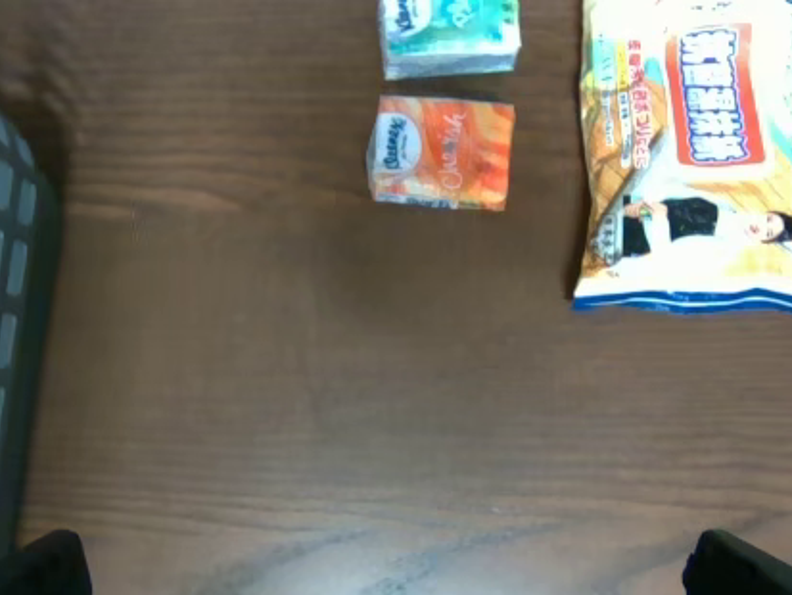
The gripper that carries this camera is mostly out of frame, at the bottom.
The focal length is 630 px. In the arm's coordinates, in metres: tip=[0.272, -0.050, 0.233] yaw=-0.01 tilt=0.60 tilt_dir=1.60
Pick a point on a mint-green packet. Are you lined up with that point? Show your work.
Mint-green packet: at (445, 37)
Going straight down, the gripper lands at: (391, 473)
Error right in the image: about 0.029 m
Error up in the image: about 0.229 m
Image right, in the arm's axes = (cos(yaw), sin(yaw)) = (cos(-0.01), sin(-0.01)) = (1.000, -0.010)
Image up, in the arm's axes = (-sin(yaw), cos(yaw)) = (0.010, 1.000)
Move = error right * image right + error up * image up = 0.029 * (1.000, -0.010) + 0.229 * (0.010, 1.000) = (0.031, 0.229) m
Target = tip + move = (0.272, -0.050) + (0.031, 0.229) = (0.303, 0.179) m
Distance to move = sqrt(0.031^2 + 0.229^2) = 0.231 m
Lined up (within 0.02 m)? 0.231 >= 0.02, so no
